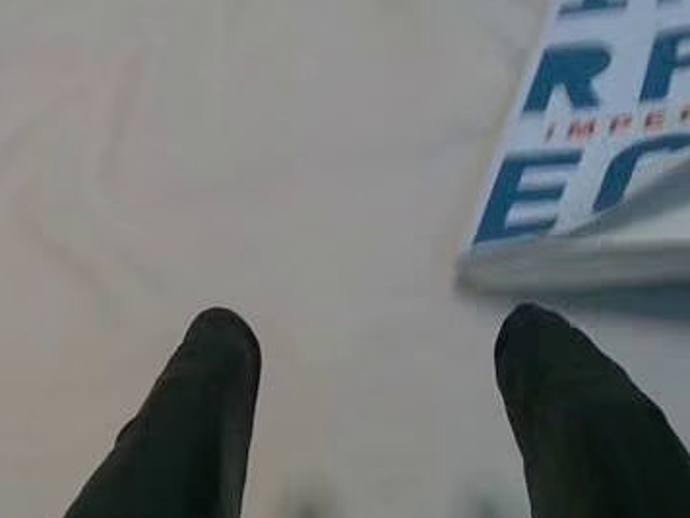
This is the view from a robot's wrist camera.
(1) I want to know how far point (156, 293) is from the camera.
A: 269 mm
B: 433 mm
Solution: A
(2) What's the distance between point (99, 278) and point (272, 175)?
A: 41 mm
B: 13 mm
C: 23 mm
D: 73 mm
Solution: D
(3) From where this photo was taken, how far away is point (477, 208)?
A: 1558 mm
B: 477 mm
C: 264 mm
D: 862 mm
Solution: C
